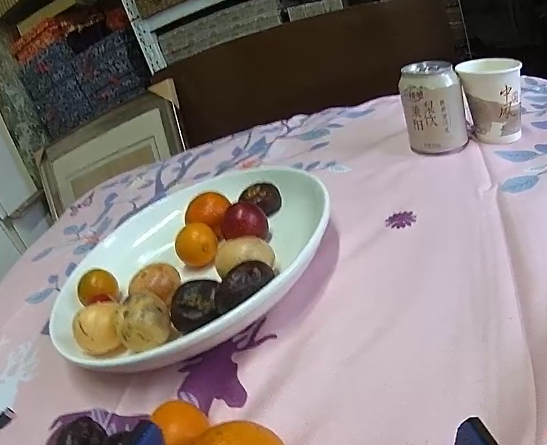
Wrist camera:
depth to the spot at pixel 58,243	0.564 m
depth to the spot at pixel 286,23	1.074 m
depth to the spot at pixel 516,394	0.157 m
